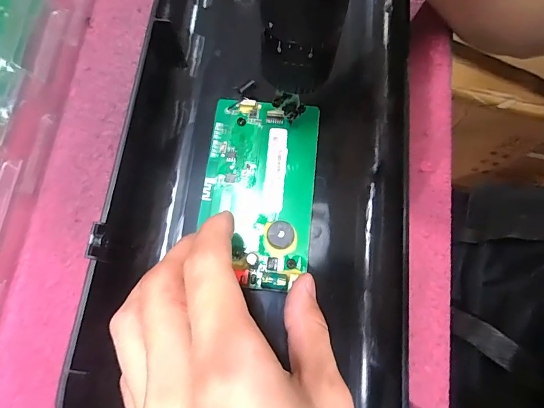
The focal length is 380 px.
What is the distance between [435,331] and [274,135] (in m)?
0.135

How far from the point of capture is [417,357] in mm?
191

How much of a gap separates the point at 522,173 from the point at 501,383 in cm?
46.6

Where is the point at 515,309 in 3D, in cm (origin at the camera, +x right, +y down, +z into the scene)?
(21.6, 9.3, 33.9)

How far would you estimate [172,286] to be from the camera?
14.4cm

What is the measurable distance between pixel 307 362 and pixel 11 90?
8.72 inches

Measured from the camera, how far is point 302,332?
15.6 centimetres

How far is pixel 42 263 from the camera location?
20.8 centimetres

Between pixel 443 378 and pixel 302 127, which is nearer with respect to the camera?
pixel 443 378

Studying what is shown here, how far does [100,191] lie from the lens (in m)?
0.220

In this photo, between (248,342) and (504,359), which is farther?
(504,359)

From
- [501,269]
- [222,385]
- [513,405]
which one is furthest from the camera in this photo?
[501,269]

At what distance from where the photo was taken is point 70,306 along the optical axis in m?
0.201

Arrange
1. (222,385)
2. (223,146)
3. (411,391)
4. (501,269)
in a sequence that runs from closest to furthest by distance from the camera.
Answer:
(222,385)
(411,391)
(223,146)
(501,269)

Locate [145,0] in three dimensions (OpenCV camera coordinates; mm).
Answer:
(-86, -139, 260)

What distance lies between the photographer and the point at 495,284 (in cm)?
36.3

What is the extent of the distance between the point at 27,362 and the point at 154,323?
10.4 centimetres

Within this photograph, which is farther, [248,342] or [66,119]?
[66,119]

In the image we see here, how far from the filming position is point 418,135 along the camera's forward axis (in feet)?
0.742

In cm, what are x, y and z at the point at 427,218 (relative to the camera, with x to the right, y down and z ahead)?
(8.6, 0.8, 21.2)

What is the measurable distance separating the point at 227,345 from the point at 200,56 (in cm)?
18.9

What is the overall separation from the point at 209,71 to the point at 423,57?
13.6 cm

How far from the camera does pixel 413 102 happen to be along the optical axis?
233mm
